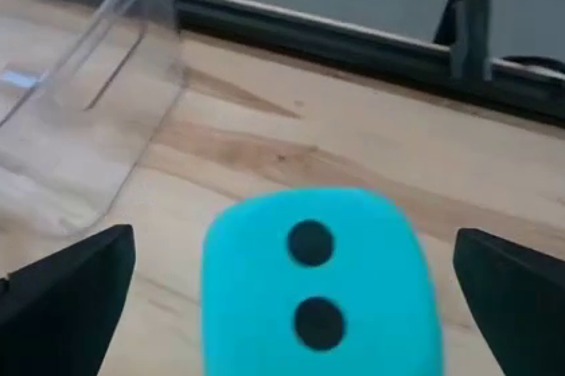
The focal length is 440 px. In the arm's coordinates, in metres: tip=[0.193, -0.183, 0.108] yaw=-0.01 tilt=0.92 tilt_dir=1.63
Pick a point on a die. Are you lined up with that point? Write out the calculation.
Die: pixel (323, 329)
Spot straight below the gripper: (299, 294)
Offset right in the picture ≈ 0.007 m
Offset up in the picture ≈ -0.012 m
Picture right, in the arm's axes = (cos(yaw), sin(yaw)) = (cos(-0.01), sin(-0.01)) = (1.000, -0.010)
Picture up, in the arm's axes = (-sin(yaw), cos(yaw)) = (0.010, 1.000)
Move = offset right × picture right + offset up × picture up = 0.007 × (1.000, -0.010) + (-0.012) × (0.010, 1.000) = (0.007, -0.012) m
New position = tip + move = (0.193, -0.183) + (0.007, -0.012) = (0.200, -0.195) m
Length of the move = √(0.007² + (-0.012)²) = 0.014 m
Lined up (within 0.02 m)? 0.014 < 0.02, so yes
